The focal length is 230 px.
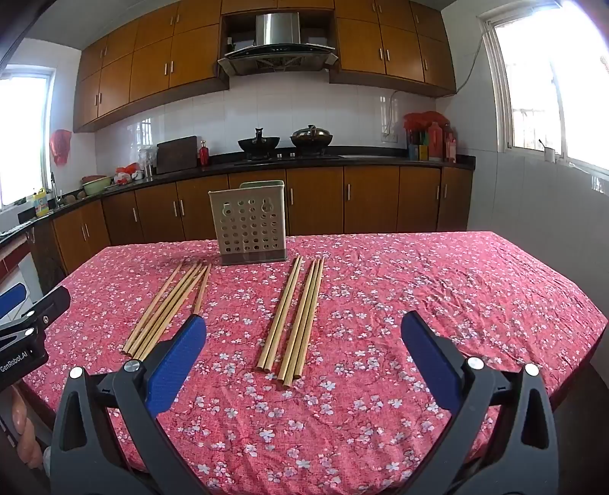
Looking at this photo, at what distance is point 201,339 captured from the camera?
4.02 inches

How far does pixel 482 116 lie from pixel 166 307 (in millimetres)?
2228

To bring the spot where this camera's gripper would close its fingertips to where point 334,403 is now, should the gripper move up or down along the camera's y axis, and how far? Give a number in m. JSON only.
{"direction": "down", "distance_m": 0.103}

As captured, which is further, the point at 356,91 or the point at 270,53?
the point at 356,91

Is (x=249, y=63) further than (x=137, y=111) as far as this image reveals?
No

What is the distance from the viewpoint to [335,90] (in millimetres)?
1744

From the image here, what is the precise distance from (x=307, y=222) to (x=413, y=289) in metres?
1.30

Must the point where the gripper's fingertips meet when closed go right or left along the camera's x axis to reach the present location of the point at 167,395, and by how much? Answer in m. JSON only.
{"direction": "left", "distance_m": 0.051}

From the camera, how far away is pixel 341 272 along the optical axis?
40.2 cm

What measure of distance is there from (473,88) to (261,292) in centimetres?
222.1

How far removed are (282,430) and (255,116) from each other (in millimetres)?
2112

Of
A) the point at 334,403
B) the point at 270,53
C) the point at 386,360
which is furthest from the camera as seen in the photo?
the point at 270,53

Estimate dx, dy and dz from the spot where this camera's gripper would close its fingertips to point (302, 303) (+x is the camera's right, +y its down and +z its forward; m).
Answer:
(-0.003, 0.039, 0.184)

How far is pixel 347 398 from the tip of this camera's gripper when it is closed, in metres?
0.12

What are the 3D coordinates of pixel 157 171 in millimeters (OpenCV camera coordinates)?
(-1335, -693, 1764)

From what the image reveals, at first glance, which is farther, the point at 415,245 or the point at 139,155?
the point at 139,155

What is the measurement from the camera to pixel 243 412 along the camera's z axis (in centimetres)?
16.7

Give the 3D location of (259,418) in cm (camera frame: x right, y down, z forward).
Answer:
(-3.9, 14.8, 16.2)

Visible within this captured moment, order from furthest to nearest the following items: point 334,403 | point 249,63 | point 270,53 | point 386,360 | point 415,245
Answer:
point 249,63 → point 270,53 → point 415,245 → point 386,360 → point 334,403

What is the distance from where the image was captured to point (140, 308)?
0.976 ft

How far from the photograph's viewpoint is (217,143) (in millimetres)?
1832

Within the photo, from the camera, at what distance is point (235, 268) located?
425 mm

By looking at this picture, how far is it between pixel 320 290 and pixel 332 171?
1.27 meters

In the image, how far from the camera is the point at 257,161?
1.53m

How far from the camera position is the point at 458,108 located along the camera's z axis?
1.52 m

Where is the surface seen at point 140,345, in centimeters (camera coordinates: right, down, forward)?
(-20.6, 12.3, 22.4)

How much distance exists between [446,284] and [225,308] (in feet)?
1.14
